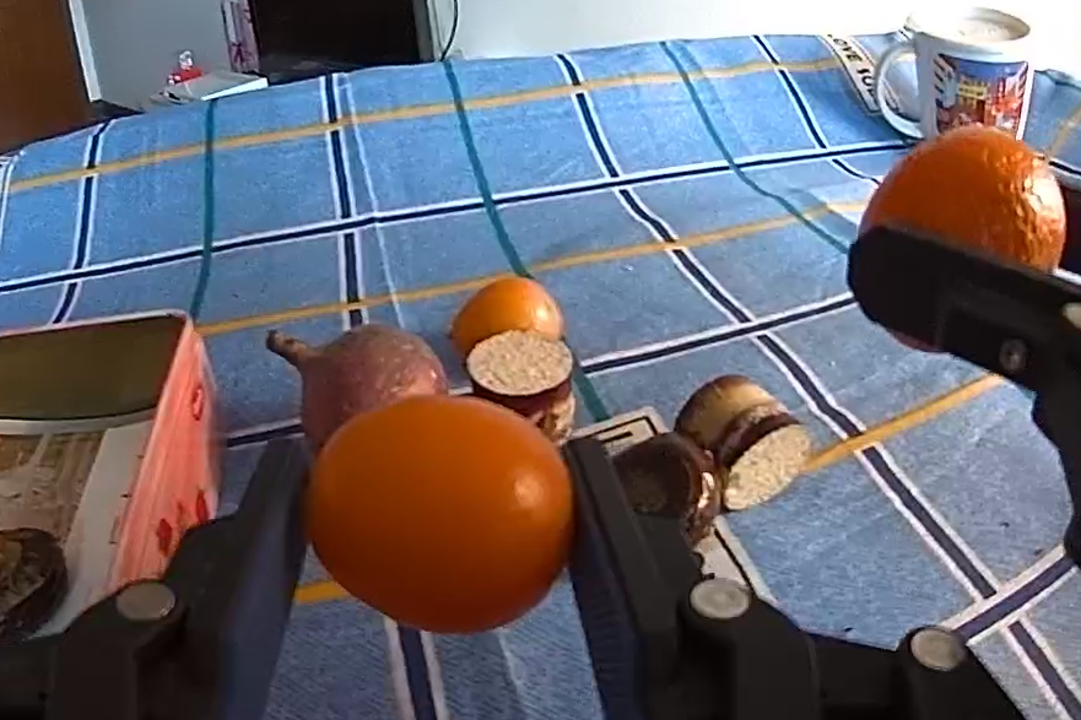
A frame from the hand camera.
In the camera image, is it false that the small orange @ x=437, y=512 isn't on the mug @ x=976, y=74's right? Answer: No.
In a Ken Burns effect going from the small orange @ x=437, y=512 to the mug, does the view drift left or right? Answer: Right.
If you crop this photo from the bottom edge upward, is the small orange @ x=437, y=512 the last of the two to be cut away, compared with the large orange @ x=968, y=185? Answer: No.
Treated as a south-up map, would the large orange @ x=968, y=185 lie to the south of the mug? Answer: No.
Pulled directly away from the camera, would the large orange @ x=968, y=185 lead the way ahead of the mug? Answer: No.
